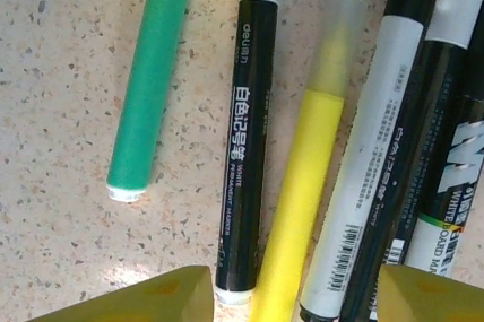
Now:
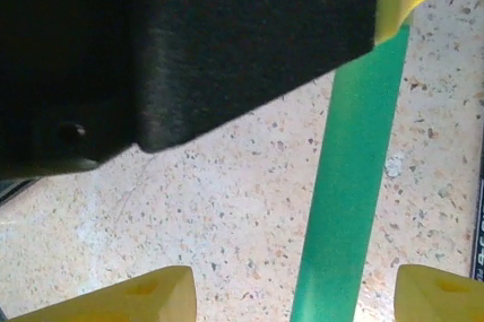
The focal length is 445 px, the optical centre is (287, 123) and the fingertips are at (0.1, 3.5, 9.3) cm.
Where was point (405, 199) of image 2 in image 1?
[168, 116]
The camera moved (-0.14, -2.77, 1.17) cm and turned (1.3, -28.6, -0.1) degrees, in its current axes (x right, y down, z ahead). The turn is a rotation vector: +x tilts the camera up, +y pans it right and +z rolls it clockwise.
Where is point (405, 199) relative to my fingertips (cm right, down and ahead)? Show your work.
Same point in image 1: (168, 116)
Lens distortion: small
Corrected for the turn = (168, 116) rotated by (-1.3, 28.6, 0.1) degrees = (395, 126)
Shift in y = 126 - 199 = -73 px
Pixels from centre = 126 - 123 = 3 px
Depth = (focal length * move down - pixels from centre * move ahead) / shift = (445 * (-2.77) - 3 * 1.17) / (-73) = (-1232.65 - 3.51) / (-73) = -1236.16 / (-73) = 16.9 cm
Right of the camera = (x - centre x) * depth / focal length = (405 - 287) * 16.9 / 445 = 4.5 cm
Down from the camera = (y - centre y) * depth / focal length = (199 - 123) * 16.9 / 445 = 2.9 cm
From the fingertips = (right, down, depth) - fingertips = (4.5, 2.9, 16.9) - (0.1, 3.5, 9.3) = (4.4, -0.6, 7.6) cm
If I closed now, would that point be between the fingertips? no
